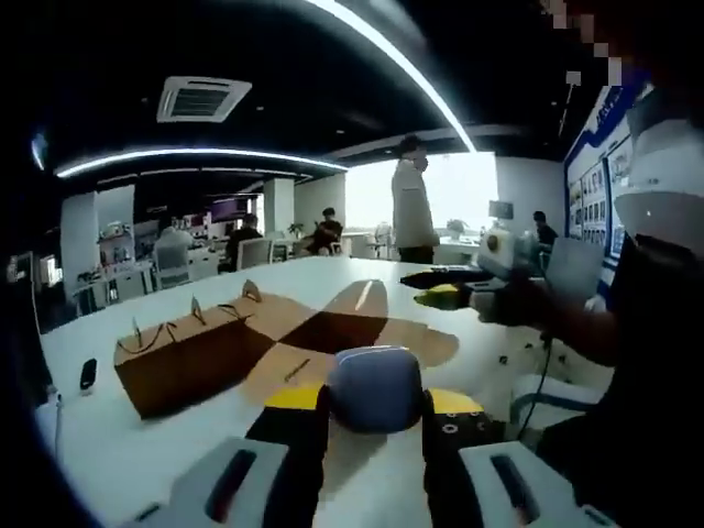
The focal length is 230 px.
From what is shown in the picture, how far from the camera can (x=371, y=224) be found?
5.26m

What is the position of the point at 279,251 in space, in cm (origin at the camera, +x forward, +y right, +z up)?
(416.4, -170.5, 59.5)

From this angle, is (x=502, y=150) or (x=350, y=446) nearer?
(x=350, y=446)

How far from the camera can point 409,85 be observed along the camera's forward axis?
2.00m

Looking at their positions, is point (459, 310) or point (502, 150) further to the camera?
point (502, 150)

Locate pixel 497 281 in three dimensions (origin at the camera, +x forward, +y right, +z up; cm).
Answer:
(27.5, 17.0, 0.2)

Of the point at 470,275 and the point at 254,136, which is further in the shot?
the point at 254,136

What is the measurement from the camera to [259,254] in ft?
7.08

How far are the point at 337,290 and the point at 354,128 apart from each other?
12.020ft

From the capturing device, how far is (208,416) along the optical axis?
189 millimetres

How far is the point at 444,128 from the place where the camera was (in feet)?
10.60

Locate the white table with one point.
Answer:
[132,451]

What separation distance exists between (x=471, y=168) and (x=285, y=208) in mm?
4590

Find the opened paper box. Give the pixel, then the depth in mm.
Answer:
(330, 330), 286 mm

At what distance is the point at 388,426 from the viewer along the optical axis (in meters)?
0.09

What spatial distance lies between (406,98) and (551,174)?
296.7 centimetres

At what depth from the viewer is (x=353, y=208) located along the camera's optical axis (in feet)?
17.76

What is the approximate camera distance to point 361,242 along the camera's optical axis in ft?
16.75

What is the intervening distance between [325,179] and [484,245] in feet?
19.63
